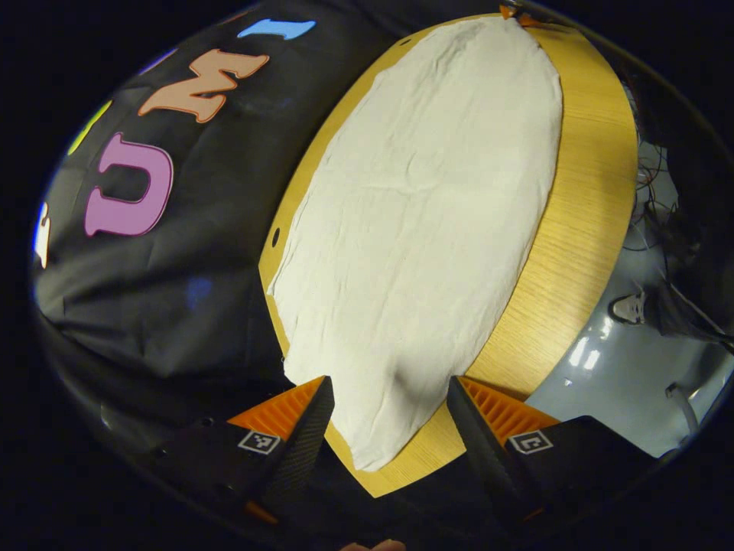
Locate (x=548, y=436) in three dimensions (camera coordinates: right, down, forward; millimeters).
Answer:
(64, 67, 51)

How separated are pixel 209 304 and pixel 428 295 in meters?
0.73

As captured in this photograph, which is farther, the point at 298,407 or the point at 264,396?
the point at 264,396

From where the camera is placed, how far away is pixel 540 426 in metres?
0.07

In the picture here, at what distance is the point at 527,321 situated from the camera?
4.54 inches

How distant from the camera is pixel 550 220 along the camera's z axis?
0.364 feet

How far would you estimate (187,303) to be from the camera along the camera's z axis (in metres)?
0.60

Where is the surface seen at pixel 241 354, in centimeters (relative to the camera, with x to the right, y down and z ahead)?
(-45.5, 31.3, 75.3)

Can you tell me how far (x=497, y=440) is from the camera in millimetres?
65

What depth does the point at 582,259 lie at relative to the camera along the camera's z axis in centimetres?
9.2

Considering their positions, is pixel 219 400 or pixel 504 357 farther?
pixel 219 400

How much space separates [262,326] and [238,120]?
0.77 metres

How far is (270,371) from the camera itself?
2.758 feet

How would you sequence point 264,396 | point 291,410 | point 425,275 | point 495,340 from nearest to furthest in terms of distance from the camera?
1. point 291,410
2. point 495,340
3. point 425,275
4. point 264,396

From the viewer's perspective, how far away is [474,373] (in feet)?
0.44

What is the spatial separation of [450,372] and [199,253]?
739 millimetres

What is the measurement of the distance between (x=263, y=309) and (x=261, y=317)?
0.104ft
